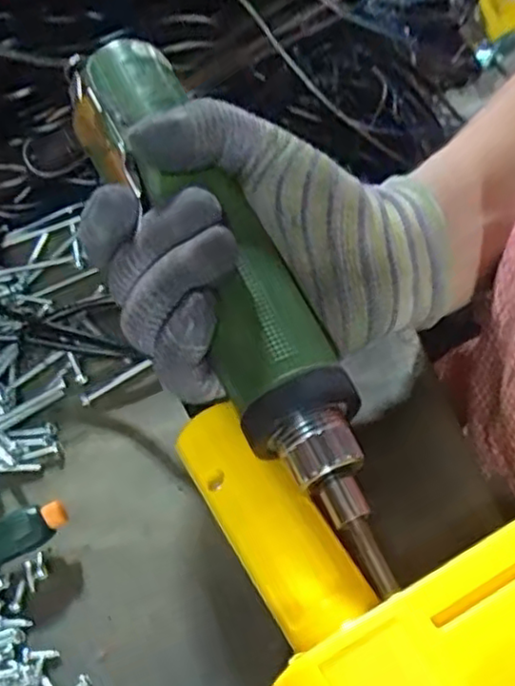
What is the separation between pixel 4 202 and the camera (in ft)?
1.356

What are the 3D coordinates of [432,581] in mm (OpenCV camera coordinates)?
(53, 73, 196)

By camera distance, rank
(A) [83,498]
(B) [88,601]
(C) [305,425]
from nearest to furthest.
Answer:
(C) [305,425]
(B) [88,601]
(A) [83,498]

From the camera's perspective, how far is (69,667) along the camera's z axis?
250mm

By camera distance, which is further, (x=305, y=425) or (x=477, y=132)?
(x=477, y=132)

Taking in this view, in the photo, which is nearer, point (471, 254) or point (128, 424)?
point (471, 254)

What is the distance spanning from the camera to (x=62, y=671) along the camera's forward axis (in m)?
0.249

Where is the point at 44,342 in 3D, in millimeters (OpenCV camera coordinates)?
(-104, 1, 340)

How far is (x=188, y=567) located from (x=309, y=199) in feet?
0.503

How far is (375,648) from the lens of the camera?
0.186 m

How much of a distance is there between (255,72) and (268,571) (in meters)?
0.308

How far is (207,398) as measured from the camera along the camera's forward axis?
0.833 feet

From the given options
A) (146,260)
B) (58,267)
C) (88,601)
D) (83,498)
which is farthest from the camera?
(58,267)

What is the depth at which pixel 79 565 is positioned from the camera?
27.9cm

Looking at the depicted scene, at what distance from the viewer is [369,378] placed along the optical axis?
0.324 m

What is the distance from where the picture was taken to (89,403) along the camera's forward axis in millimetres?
339

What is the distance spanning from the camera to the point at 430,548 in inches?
10.12

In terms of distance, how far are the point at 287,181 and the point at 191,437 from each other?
10.2 centimetres

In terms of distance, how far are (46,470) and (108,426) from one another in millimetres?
35

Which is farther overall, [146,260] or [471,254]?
[471,254]

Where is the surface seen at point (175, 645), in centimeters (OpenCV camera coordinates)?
(-3.2, 11.7, 25.0)

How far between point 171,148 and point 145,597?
172mm

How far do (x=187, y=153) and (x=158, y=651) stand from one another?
18.6 cm
